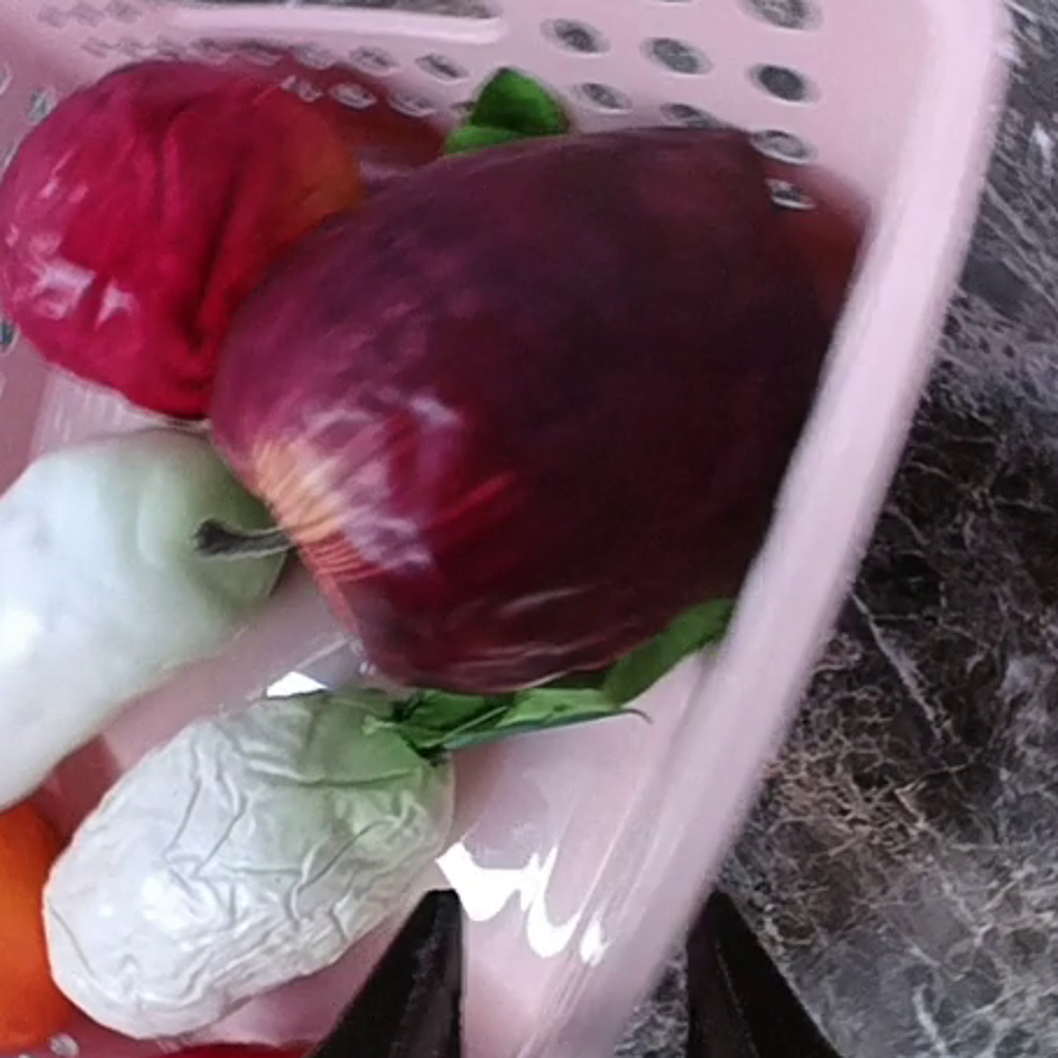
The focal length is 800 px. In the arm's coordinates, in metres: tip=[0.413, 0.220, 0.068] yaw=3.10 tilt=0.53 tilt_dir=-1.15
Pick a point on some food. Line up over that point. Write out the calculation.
Food: at (75, 596)
Going straight down, the gripper lands at: (645, 805)
Offset right in the image ≈ -0.094 m
Offset up in the image ≈ 0.040 m
Image right, in the arm's axes = (cos(yaw), sin(yaw)) = (cos(3.10), sin(3.10)) = (-0.999, 0.042)
Image up, in the arm's axes = (-sin(yaw), cos(yaw)) = (-0.042, -0.999)
Move = offset right * image right + offset up * image up = -0.094 * (-0.999, 0.042) + 0.040 * (-0.042, -0.999) = (0.092, -0.044) m
Goal = tip + move = (0.413, 0.220) + (0.092, -0.044) = (0.505, 0.176) m
Distance to move = sqrt(0.092^2 + (-0.044)^2) = 0.102 m
Lined up already (within 0.02 m)? 0.102 >= 0.02, so no
